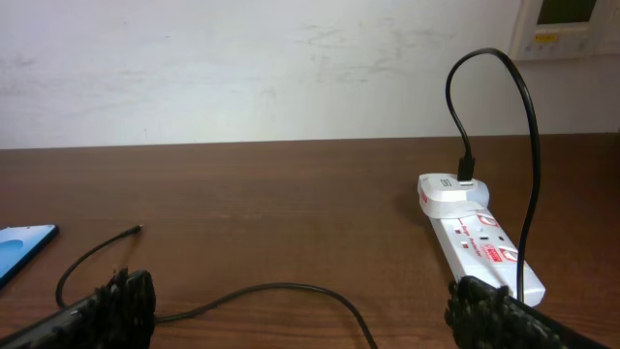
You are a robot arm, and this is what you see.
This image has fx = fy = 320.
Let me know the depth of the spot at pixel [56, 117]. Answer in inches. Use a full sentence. The z-distance from the camera to the spot at pixel [56, 117] is 24.9in.
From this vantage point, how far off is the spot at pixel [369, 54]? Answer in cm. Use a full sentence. Seen from the camera, the spot at pixel [369, 54] lies at a depth of 54.6cm.
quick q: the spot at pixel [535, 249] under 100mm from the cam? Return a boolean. false
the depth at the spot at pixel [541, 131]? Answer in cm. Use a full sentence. In camera coordinates, the spot at pixel [541, 131] has a depth of 60.1cm.
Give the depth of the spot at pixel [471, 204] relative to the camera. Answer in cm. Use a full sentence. The range from the camera to the spot at pixel [471, 204] is 34.4cm.
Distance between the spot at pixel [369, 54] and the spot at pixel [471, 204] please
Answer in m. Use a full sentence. In the real scene, the spot at pixel [369, 54] and the spot at pixel [471, 204] are separated by 0.322m, point to point.
